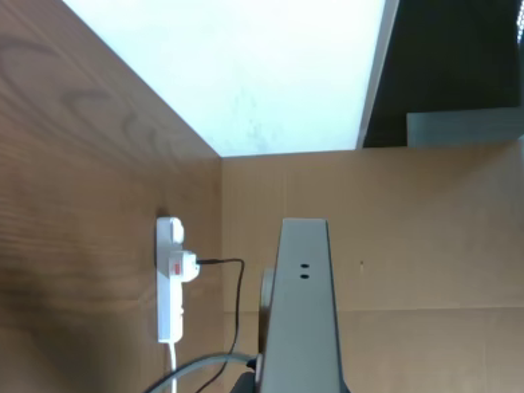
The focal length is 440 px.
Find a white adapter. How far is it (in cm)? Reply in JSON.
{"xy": [176, 260], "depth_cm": 70.7}
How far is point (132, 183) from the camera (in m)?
0.64
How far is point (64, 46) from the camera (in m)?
0.48
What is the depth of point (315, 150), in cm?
112.9
